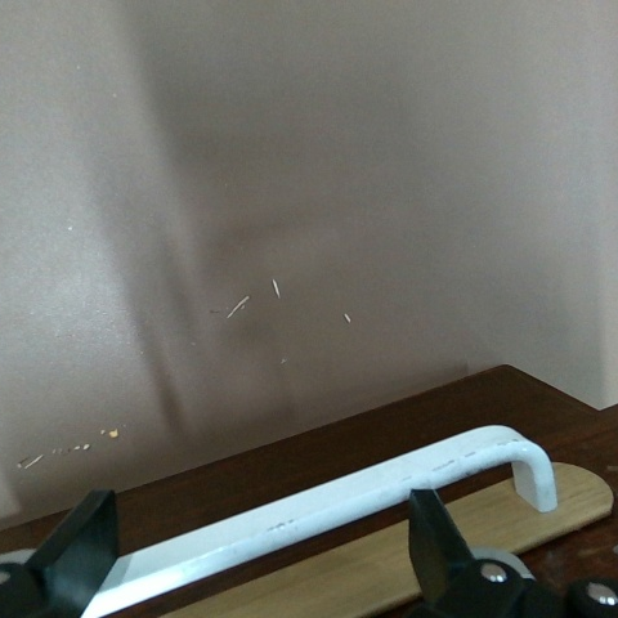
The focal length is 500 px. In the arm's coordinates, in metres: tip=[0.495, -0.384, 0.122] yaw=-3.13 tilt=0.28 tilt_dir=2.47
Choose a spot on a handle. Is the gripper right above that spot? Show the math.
Handle: at (327, 510)
Spot straight below the gripper: (262, 503)
Gap right in the image ≈ 0.020 m
Gap up in the image ≈ -0.001 m
Image right, in the arm's axes = (cos(yaw), sin(yaw)) = (cos(-3.13), sin(-3.13)) = (-1.000, -0.012)
Image up, in the arm's axes = (-sin(yaw), cos(yaw)) = (0.012, -1.000)
Move = gap right * image right + gap up * image up = 0.020 * (-1.000, -0.012) + (-0.001) * (0.012, -1.000) = (-0.020, 0.001) m
Goal = tip + move = (0.495, -0.384) + (-0.020, 0.001) = (0.475, -0.383) m
Length of the move = sqrt((-0.020)^2 + 0.001^2) = 0.02002 m
Lined up (within 0.02 m)? 0.02002 >= 0.02, so no
